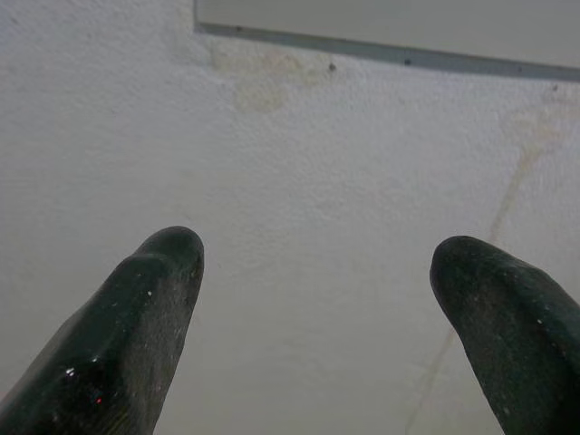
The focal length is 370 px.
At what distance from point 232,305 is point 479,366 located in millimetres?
297

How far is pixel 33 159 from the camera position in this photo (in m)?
0.265

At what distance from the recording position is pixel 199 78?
24.3 cm

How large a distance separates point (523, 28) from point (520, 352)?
0.253 m

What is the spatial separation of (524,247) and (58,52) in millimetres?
407

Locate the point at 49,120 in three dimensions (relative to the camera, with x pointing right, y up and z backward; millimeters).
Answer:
(-166, 66, -251)

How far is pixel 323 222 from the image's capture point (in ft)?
1.025

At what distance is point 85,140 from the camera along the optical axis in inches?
10.24

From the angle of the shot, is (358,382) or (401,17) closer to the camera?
(401,17)

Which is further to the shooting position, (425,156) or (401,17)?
(425,156)

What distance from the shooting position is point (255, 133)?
0.266 metres

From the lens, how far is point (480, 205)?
31.6 cm

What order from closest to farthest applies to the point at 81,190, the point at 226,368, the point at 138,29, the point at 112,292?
1. the point at 112,292
2. the point at 138,29
3. the point at 81,190
4. the point at 226,368

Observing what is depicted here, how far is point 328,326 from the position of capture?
1.256 feet

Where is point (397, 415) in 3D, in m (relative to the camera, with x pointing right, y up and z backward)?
(0.139, -0.264, -0.488)

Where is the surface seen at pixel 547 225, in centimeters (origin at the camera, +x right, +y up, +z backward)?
(23.4, -0.8, -33.6)

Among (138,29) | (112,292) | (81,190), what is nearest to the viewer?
(112,292)

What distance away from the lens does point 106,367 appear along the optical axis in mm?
56

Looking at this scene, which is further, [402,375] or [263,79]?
[402,375]

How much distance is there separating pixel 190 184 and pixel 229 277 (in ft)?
0.323

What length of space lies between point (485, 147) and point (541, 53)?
71 mm

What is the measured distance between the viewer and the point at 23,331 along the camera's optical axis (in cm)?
35.3

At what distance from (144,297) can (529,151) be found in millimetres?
319
